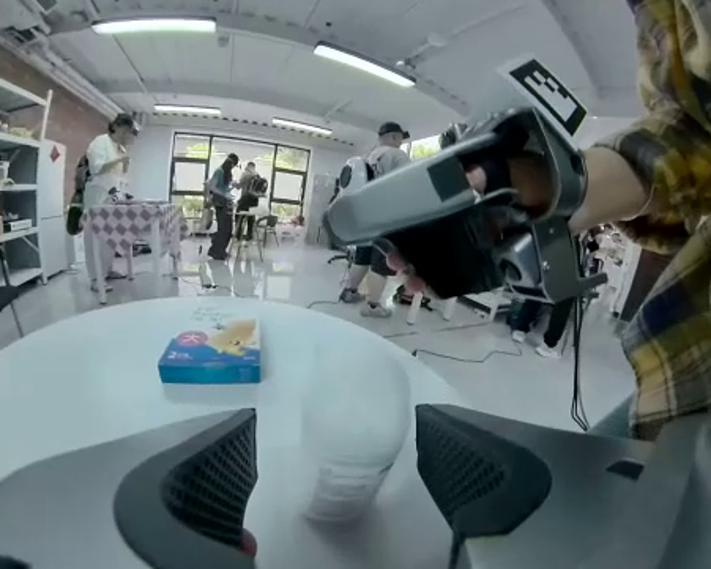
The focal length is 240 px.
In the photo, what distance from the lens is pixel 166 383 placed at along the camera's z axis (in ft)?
0.51

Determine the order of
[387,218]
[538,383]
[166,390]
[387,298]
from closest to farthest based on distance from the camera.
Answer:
[387,218], [166,390], [538,383], [387,298]

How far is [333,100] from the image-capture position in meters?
3.58

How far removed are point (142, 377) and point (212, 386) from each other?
0.07m

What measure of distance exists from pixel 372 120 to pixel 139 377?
5.38m

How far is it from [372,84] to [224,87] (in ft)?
7.90

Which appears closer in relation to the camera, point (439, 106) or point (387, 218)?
point (387, 218)

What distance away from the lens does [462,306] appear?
2.78m

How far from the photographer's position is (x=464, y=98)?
286.8 centimetres

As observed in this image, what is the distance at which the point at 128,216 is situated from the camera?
1266mm

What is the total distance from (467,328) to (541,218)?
2328 millimetres

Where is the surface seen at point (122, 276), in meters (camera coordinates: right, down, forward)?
(-2.457, -0.109, 1.872)

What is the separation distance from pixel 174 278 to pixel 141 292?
1.595 ft

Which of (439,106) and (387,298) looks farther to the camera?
(439,106)

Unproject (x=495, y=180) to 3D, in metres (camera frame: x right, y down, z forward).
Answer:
(0.078, -0.058, 0.118)

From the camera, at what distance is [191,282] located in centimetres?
214.6

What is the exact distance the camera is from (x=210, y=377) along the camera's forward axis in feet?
0.55

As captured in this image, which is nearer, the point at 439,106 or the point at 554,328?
the point at 554,328

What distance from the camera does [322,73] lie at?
2.75 meters

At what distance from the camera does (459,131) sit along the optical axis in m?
0.15

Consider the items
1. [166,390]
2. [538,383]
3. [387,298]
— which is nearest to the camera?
[166,390]

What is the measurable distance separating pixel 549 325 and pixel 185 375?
7.973 feet

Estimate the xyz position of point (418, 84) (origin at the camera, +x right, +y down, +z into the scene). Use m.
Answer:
(0.881, -2.690, 2.652)
